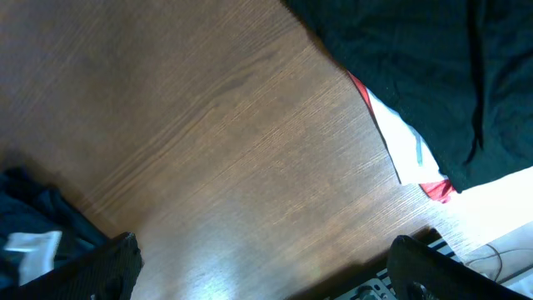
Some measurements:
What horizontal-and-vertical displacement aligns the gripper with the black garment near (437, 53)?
18.6 centimetres to the right / 4.5 centimetres up
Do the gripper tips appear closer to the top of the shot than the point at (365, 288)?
yes
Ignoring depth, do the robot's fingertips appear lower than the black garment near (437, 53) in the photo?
yes
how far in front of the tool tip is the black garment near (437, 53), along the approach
roughly 23.5 centimetres
